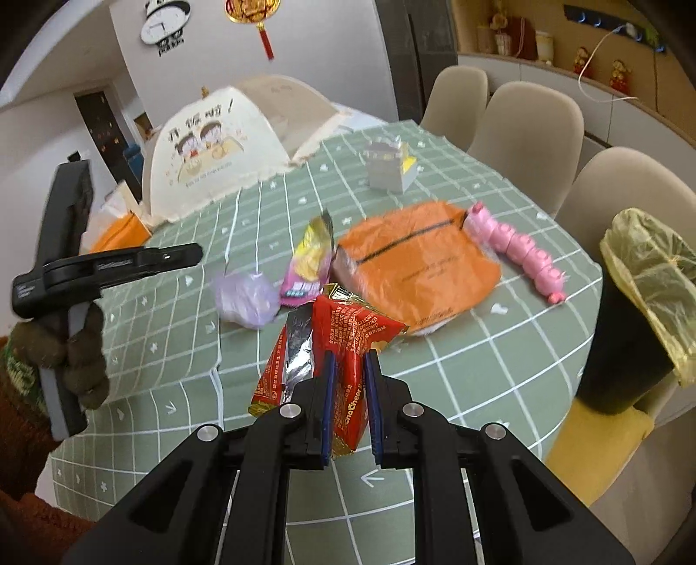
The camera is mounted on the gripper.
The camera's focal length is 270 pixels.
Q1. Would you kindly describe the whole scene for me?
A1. The photo shows an indoor room with a table covered in a green cloth with white grid lines, holding several colourful packages, a small white box and a pink segmented object. Beige chairs stand around the table, and a dark bin with a yellowish liner is on the right. Dark gripper jaws reach in from the bottom, and a gloved hand holding a black device is on the left.

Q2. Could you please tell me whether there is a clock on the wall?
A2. Yes, there is a panda-shaped clock on the wall.

Q3. Camera-to-small white box near column 387, row 170 range in meters?
A3. 0.343 m.

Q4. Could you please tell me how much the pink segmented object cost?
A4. I'm sorry, but the photo doesn't show what the pink segmented object cost, so I can't tell.

Q5. How far away does the cream food cover near column 218, row 152 sit from the point where this was shot in meters?
A5. 0.477 m.

